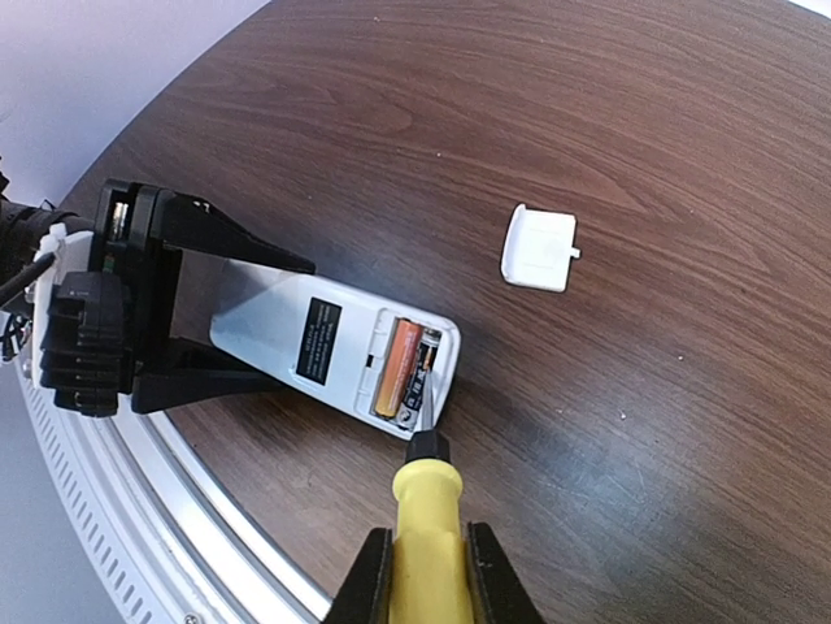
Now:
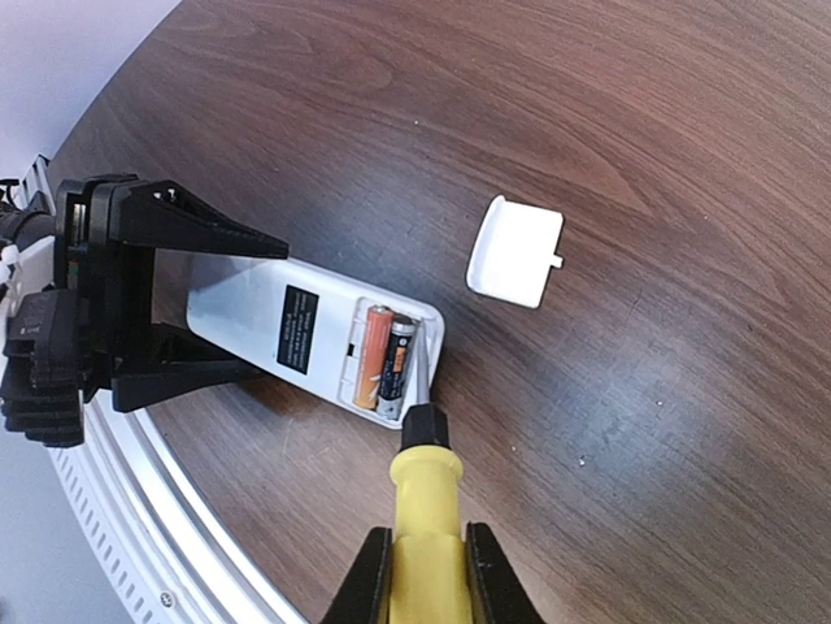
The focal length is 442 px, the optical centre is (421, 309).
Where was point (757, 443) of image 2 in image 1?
[770, 384]
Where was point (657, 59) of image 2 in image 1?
[635, 96]
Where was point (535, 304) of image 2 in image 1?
[562, 288]
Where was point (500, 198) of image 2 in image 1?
[522, 206]
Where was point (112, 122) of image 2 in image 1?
[128, 167]
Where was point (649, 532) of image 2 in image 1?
[694, 472]
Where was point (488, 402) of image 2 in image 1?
[531, 373]
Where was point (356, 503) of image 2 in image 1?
hidden
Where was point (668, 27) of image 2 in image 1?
[641, 72]
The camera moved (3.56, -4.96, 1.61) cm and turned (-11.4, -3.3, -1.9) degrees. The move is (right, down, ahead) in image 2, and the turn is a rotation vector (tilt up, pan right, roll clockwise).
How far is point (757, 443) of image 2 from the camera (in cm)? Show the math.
Same point in image 1: (770, 384)
Lens distortion: too large to triangulate
Depth ≈ 14.9 cm
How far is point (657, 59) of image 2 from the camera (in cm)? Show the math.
Same point in image 1: (635, 96)
Lens distortion: too large to triangulate
Depth ≈ 21.2 cm
